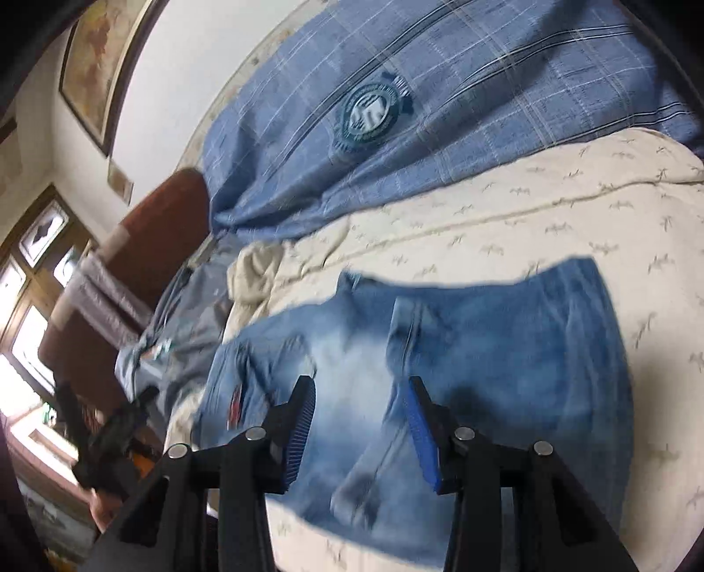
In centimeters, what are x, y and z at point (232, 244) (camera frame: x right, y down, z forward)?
(-32.6, -17.2, 64.0)

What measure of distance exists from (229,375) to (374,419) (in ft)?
0.656

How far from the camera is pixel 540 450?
0.062m

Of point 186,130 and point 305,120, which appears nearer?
point 305,120

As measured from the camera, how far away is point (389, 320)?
0.749 ft

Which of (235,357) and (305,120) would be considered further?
(305,120)

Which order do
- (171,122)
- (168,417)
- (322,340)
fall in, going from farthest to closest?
1. (171,122)
2. (168,417)
3. (322,340)

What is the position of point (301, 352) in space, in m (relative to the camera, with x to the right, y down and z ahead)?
(-0.056, 0.043, 0.269)

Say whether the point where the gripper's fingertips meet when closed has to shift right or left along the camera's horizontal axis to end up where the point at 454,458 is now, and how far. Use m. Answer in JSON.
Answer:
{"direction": "right", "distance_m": 0.029}

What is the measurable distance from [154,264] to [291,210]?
65.2 cm

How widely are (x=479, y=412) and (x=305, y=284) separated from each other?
373mm

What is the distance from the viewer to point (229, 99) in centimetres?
64.6

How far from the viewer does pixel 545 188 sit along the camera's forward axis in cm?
21.4

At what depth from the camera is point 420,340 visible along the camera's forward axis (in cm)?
18.8

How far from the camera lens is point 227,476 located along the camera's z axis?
56 millimetres

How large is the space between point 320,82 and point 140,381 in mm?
689

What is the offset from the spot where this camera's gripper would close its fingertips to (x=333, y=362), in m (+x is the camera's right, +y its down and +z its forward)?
(-0.022, 0.010, 0.108)

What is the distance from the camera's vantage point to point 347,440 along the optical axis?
0.186 meters

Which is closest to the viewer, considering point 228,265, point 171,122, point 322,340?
point 322,340

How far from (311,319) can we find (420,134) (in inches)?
11.74

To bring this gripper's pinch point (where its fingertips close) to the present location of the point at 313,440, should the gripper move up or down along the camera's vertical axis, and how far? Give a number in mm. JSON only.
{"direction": "down", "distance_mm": 70}

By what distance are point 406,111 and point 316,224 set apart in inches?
11.06

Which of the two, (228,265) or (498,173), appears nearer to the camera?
(498,173)

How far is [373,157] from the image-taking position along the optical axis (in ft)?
1.243

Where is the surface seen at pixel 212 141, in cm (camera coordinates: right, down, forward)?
(-39.7, -46.2, 55.6)

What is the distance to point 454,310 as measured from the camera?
189 millimetres

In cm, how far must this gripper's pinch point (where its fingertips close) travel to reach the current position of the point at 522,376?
9.5
